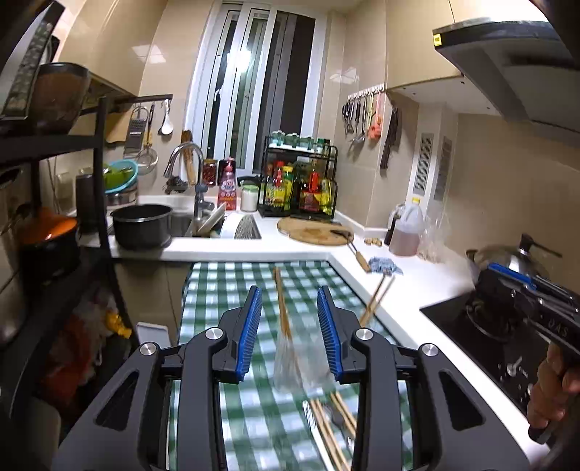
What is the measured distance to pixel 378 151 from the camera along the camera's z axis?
0.86m

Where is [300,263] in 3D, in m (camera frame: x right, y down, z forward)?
(0.036, 0.101, 0.805)

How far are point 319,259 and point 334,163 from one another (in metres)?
0.65

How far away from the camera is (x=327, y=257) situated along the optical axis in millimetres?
828

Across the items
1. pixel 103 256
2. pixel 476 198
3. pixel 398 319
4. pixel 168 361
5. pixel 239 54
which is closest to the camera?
pixel 168 361

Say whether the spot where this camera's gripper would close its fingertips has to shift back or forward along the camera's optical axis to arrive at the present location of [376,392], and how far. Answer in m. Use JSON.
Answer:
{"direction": "back", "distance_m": 0.081}

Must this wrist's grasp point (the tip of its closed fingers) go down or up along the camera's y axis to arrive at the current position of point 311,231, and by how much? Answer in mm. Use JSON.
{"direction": "up", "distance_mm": 52}

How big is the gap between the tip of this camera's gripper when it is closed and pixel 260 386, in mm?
309

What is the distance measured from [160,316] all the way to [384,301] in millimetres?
812

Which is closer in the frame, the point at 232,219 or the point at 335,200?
the point at 232,219

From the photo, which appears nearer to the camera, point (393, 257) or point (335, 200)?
point (393, 257)

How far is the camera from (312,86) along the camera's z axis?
116.9 centimetres

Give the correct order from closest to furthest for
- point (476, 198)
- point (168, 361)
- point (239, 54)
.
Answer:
point (168, 361) < point (476, 198) < point (239, 54)

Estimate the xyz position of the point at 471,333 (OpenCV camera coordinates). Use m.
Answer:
(0.460, 0.249, 0.387)

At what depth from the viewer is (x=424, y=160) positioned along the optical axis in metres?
0.85

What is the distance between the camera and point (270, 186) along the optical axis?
1118mm

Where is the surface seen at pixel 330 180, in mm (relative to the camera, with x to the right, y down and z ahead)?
(215, -302, 1186)

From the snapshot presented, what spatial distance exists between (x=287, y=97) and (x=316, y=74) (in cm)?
25.6

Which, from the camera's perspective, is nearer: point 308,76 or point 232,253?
point 232,253

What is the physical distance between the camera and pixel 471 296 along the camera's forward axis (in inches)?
18.82

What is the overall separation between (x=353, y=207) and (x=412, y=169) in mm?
357

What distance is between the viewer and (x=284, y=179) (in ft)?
3.73

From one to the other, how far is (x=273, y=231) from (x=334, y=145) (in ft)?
2.24

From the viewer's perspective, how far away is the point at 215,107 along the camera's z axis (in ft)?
3.68

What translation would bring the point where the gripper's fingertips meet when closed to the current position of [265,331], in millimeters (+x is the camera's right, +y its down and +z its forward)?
(-56, 180, 338)

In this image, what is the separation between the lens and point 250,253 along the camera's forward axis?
2.443 ft

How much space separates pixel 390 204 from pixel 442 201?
269mm
